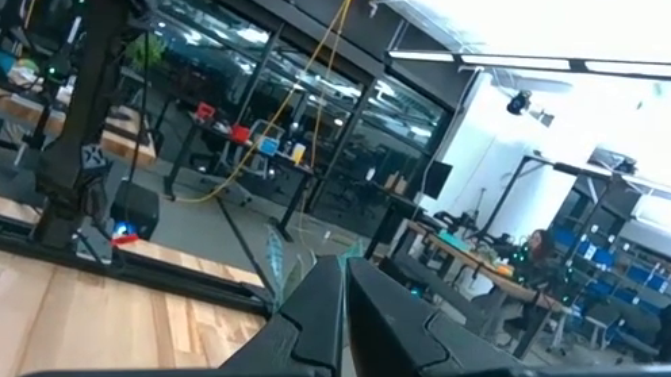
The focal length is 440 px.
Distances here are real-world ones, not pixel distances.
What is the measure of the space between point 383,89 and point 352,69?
429 millimetres

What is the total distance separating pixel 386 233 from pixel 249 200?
1472 millimetres

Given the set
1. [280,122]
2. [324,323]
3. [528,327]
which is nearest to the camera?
[324,323]

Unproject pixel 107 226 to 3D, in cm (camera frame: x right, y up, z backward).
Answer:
(-35.8, -5.9, -67.1)

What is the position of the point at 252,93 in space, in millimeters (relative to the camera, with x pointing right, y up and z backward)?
(-883, 1000, -4641)

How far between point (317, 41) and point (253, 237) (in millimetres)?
2245

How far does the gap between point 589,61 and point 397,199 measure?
5.814 feet

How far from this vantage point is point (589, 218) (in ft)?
12.498

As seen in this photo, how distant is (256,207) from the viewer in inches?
184.42

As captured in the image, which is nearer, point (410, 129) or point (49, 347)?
point (49, 347)

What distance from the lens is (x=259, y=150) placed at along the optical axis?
4245 mm

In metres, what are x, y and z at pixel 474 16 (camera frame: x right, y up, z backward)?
(1.282, 1.596, -4.189)

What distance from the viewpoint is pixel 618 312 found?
4674mm

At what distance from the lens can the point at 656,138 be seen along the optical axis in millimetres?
4530

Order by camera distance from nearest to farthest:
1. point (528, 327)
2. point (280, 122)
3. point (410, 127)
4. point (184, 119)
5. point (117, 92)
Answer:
point (117, 92) → point (528, 327) → point (184, 119) → point (280, 122) → point (410, 127)

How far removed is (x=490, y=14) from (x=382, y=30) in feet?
4.191

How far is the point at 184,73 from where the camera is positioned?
4.388 metres

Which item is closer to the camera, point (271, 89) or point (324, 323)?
point (324, 323)

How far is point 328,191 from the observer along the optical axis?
5067mm

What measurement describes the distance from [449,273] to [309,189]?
187.9 centimetres

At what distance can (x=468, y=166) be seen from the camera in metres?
5.093

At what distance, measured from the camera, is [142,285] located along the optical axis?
26.24 inches

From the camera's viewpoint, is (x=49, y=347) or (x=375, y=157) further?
(x=375, y=157)
